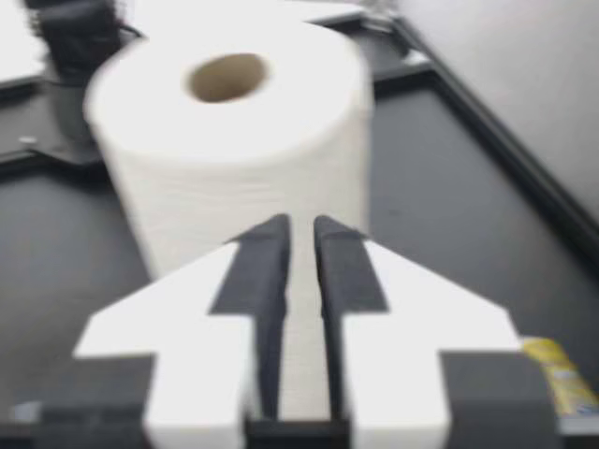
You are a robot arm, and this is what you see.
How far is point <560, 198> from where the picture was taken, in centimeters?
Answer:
Estimated at 63.5 cm.
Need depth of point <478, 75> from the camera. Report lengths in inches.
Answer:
Roughly 33.0 in.
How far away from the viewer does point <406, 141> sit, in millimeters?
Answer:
I'd estimate 728 mm.
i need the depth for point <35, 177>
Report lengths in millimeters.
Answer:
About 700 mm.
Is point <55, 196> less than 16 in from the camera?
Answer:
nope
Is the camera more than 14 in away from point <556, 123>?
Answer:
yep
